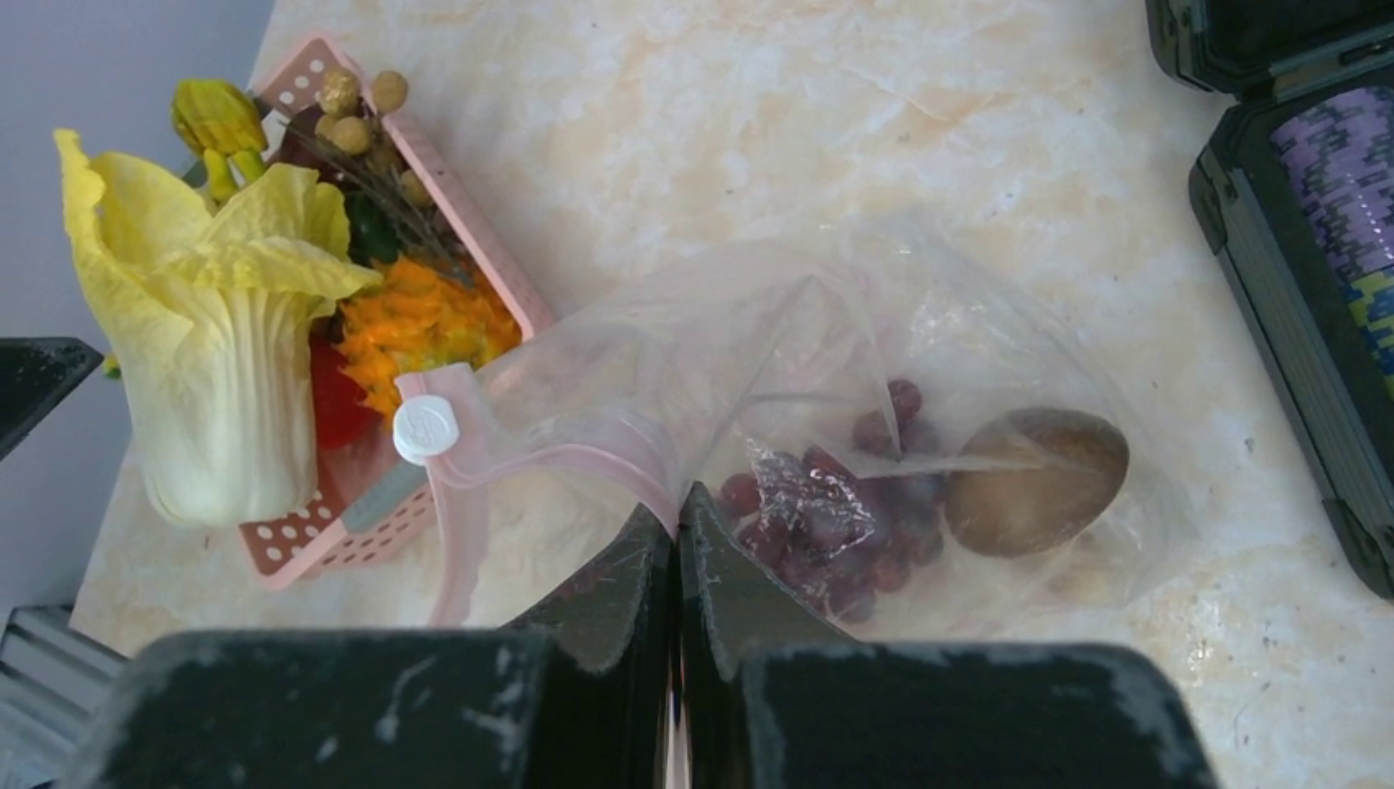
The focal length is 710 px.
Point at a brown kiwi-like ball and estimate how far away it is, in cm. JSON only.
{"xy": [1018, 513], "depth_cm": 31.5}
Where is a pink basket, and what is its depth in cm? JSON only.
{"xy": [370, 510], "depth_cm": 36.2}
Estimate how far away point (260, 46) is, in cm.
60.2
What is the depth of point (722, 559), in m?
0.102
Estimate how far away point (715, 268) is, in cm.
40.2
